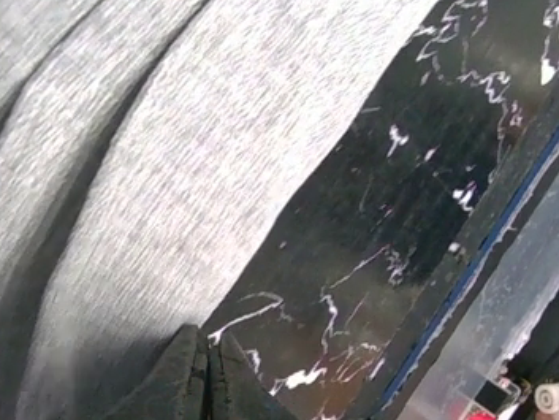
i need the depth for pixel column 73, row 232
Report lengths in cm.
11.0 centimetres
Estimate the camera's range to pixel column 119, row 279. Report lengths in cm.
12.2 centimetres
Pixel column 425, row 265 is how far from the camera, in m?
0.323 metres
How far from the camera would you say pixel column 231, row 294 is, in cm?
18.7 centimetres
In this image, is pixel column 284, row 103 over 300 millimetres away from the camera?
no
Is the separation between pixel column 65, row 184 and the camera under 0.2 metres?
yes
